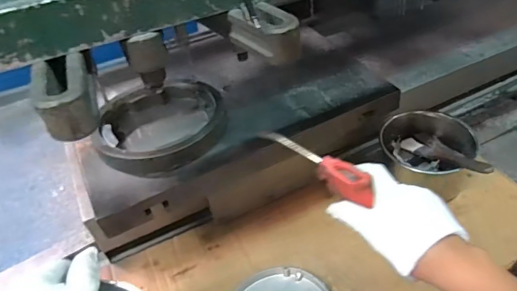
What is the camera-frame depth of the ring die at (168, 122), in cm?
53.8
